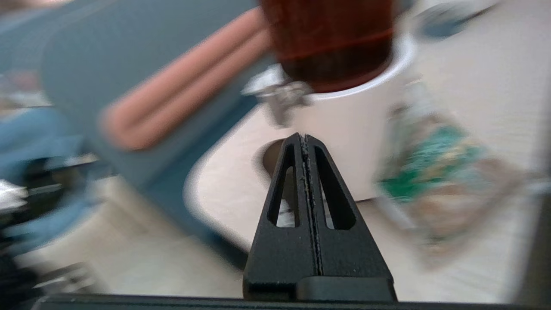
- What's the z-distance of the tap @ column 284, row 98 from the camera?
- 36.4 centimeters
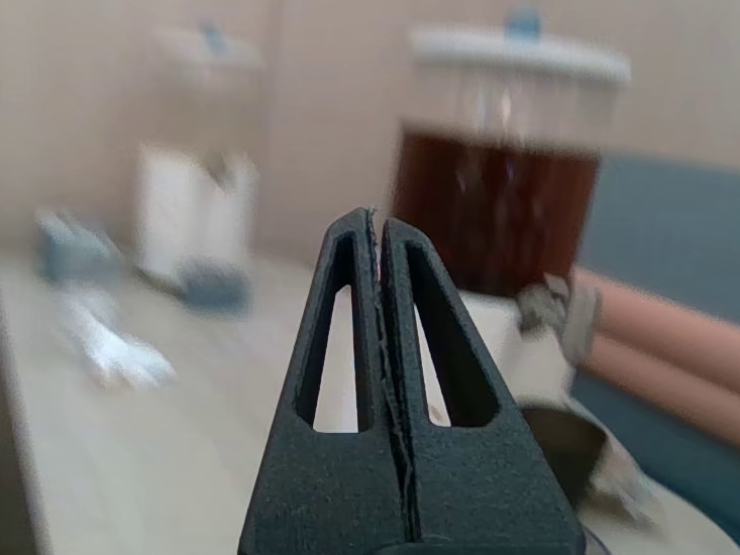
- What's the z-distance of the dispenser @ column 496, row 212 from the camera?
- 57.5 centimeters
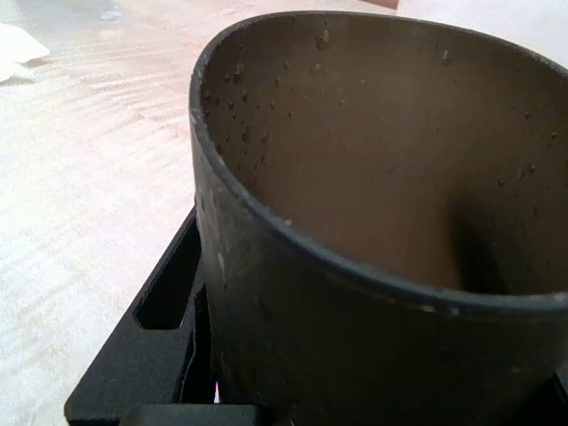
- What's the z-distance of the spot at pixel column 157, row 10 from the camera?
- 55.4 centimeters
